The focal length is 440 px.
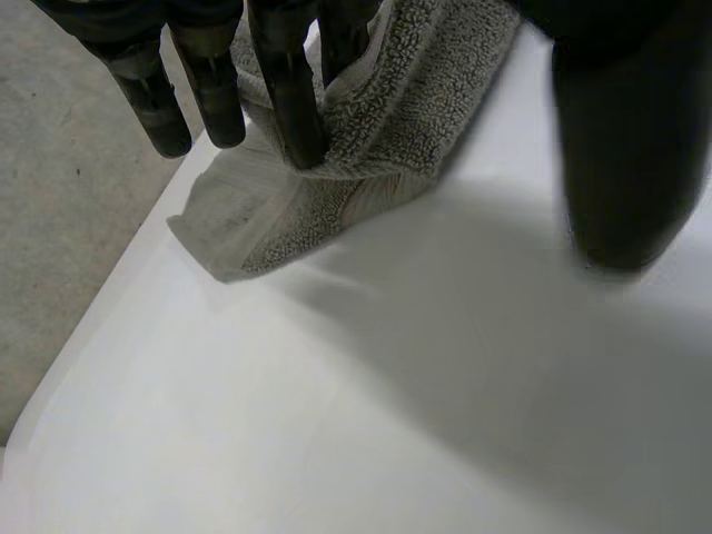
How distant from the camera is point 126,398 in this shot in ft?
1.143

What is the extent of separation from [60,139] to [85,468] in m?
0.419

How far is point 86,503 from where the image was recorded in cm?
31.3

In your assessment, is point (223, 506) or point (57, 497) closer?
point (223, 506)

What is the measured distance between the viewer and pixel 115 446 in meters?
0.323

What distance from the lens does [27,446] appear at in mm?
470

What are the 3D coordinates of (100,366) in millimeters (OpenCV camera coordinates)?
(-242, 91, 409)

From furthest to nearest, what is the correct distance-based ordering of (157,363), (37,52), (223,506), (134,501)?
(37,52) → (157,363) → (134,501) → (223,506)

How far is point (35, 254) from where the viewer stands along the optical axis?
55.7 cm

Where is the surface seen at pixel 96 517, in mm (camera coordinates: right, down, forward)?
(-177, 168, 293)

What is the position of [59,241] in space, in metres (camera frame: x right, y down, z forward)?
(-0.392, -0.038, 0.570)

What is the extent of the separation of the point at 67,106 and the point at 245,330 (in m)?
0.469

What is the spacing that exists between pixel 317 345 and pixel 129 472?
0.578ft

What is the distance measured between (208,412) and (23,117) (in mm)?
491

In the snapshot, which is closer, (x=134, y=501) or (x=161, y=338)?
(x=134, y=501)

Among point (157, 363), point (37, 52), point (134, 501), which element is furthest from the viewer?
point (37, 52)

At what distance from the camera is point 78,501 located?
0.322m

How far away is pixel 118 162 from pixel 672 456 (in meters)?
0.658

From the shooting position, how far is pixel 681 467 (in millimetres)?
122

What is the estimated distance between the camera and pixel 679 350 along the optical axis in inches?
5.36

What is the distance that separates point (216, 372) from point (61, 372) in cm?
37.8

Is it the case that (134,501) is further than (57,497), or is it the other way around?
(57,497)

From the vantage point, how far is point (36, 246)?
55.6 cm
